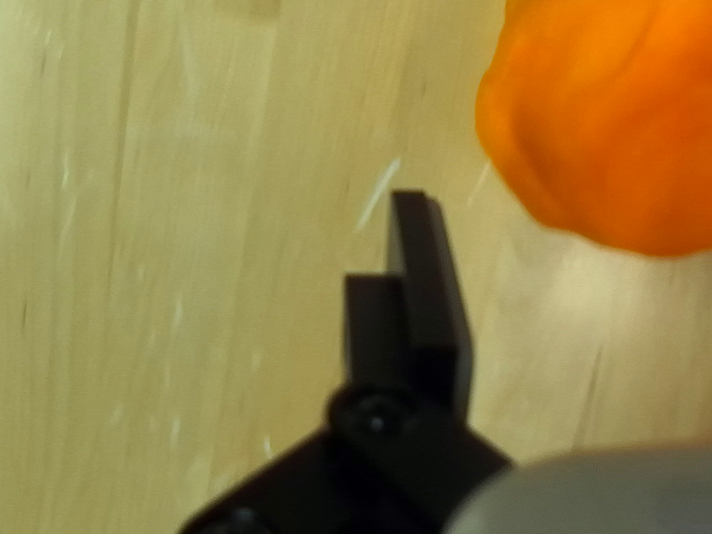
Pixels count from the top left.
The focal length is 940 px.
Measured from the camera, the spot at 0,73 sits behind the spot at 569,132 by 4 cm.
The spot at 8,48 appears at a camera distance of 24 cm.
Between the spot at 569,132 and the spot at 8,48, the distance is 14 cm.
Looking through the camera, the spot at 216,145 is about 25 cm away.
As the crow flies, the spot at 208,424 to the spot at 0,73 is 11 cm.
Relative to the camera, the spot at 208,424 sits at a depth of 28 cm.
